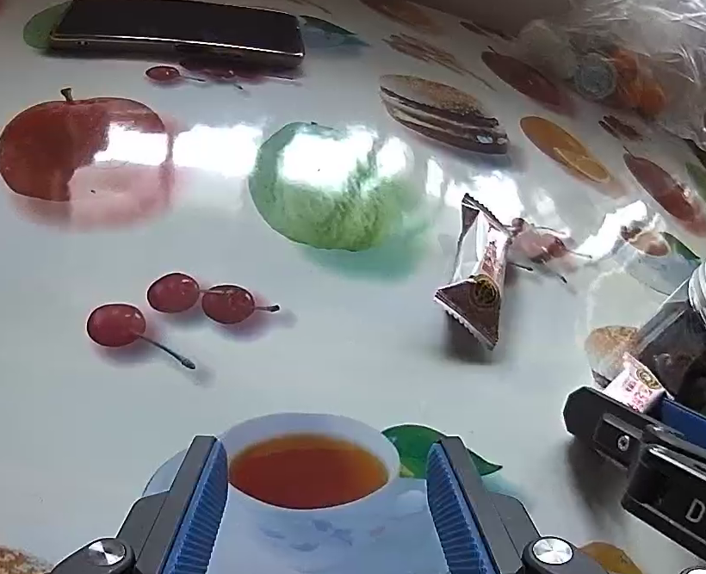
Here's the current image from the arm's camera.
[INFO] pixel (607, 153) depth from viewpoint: 15.8 in
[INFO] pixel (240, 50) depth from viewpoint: 11.7 in
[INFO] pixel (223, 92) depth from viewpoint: 10.9 in
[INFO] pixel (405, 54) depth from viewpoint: 15.1 in
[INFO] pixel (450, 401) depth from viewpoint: 7.7 in
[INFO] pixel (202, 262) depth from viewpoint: 7.8 in
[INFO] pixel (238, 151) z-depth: 9.7 in
